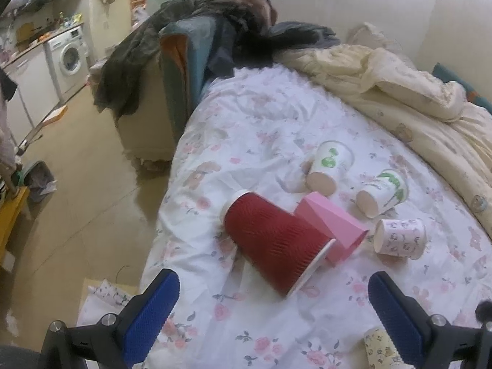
> Compared with the red ribbed cup at pixel (282, 246), does the cartoon-print paper cup at pixel (335, 158) have more room between it and the photo's top edge?
no
> A horizontal line sweeps down the photo from the top edge. Which of the red ribbed cup at pixel (282, 246) or the cartoon-print paper cup at pixel (335, 158) does it touch first?
the cartoon-print paper cup
> Dragging both straight at the camera, does the cartoon-print paper cup at pixel (335, 158) reach it after the red ribbed cup at pixel (282, 246)?
yes
> Advising a photographer using on-camera flash on two matching objects: which risks being underexposed, the red ribbed cup at pixel (282, 246) or the cartoon-print paper cup at pixel (335, 158)?
the cartoon-print paper cup
